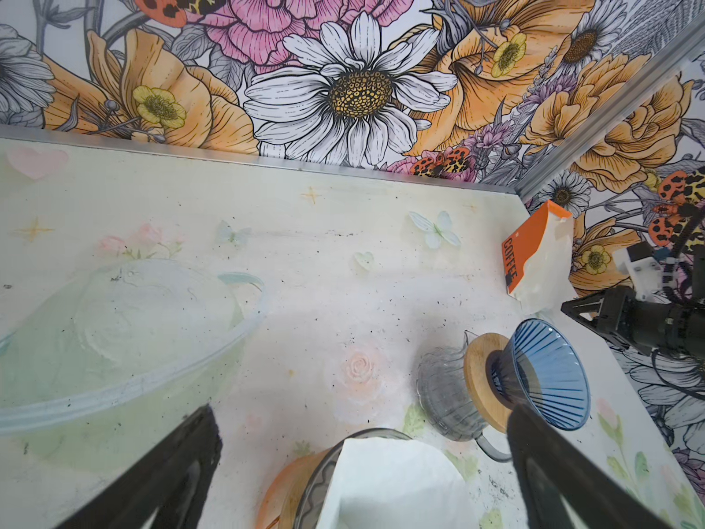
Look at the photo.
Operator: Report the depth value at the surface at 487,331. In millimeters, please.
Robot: Looks like 501 millimeters.
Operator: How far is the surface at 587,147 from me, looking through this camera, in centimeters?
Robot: That's 67.8 centimeters.
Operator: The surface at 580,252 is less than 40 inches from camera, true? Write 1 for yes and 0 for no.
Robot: 1
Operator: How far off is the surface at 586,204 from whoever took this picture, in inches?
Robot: The depth is 27.2 inches.
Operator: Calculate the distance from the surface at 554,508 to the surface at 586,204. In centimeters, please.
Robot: Looks like 82.3 centimeters.
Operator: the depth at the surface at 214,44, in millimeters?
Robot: It's about 371 millimeters away.
